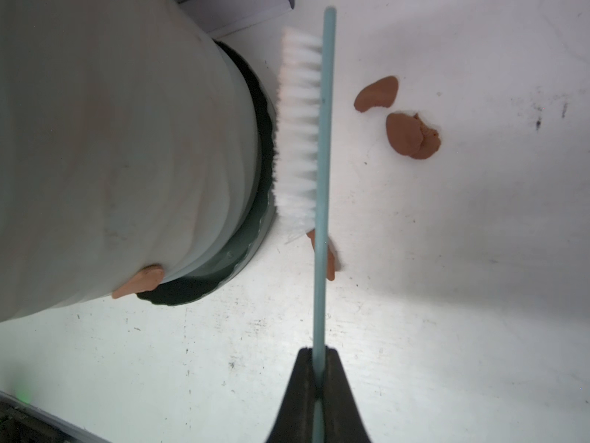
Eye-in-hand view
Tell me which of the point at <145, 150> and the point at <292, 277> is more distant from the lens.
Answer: the point at <292, 277>
